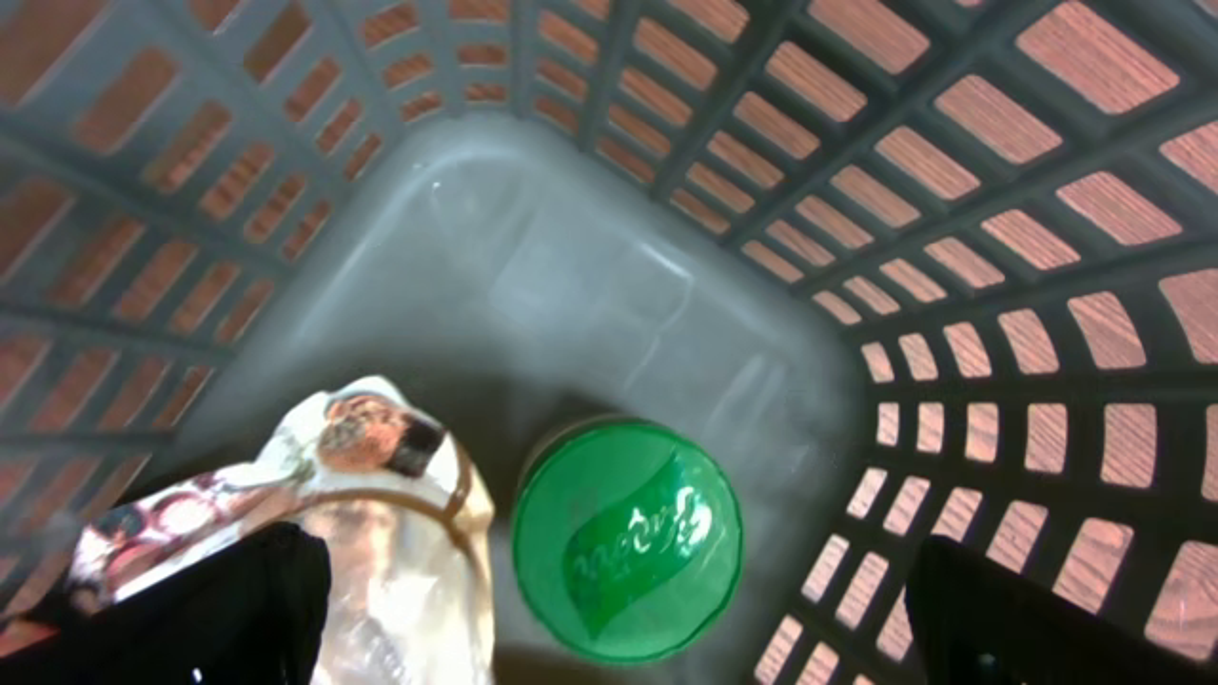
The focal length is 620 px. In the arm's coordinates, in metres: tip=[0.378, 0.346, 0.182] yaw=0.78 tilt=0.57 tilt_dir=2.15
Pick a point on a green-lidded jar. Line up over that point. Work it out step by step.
Green-lidded jar: at (628, 529)
Where the gripper would land: (571, 494)
Offset right in the picture ≈ 0.016 m
Offset up in the picture ≈ -0.010 m
Picture right, in the arm's axes = (cos(yaw), sin(yaw)) = (cos(0.78), sin(0.78)) = (0.711, 0.703)
Picture up, in the arm's axes = (-sin(yaw), cos(yaw)) = (-0.703, 0.711)
Move = offset right × picture right + offset up × picture up = 0.016 × (0.711, 0.703) + (-0.010) × (-0.703, 0.711) = (0.018, 0.004) m
New position = tip + move = (0.378, 0.346) + (0.018, 0.004) = (0.396, 0.350) m
Distance to move = √(0.018² + 0.004²) = 0.018 m
Lined up already (within 0.02 m)? 0.018 < 0.02, so yes
